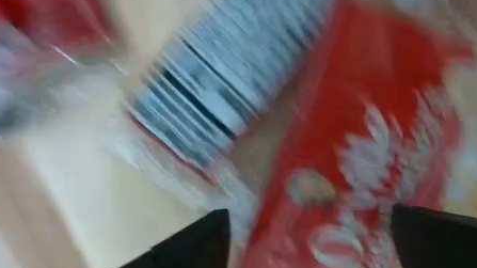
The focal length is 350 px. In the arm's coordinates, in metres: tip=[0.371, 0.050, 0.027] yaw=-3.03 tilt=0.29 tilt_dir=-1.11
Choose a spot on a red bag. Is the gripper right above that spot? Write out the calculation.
Red bag: at (362, 180)
Where the gripper would land: (311, 202)
Error right in the image ≈ 0.021 m
Error up in the image ≈ 0.009 m
Image right, in the arm's axes = (cos(yaw), sin(yaw)) = (cos(-3.03), sin(-3.03)) = (-0.994, -0.111)
Image up, in the arm's axes = (-sin(yaw), cos(yaw)) = (0.111, -0.994)
Move = error right × image right + error up × image up = 0.021 × (-0.994, -0.111) + 0.009 × (0.111, -0.994) = (-0.020, -0.011) m
Goal = tip + move = (0.371, 0.050) + (-0.020, -0.011) = (0.351, 0.039) m
Length of the move = √((-0.020)² + (-0.011)²) = 0.023 m
Lined up (within 0.02 m)? 0.023 ≥ 0.02, so no
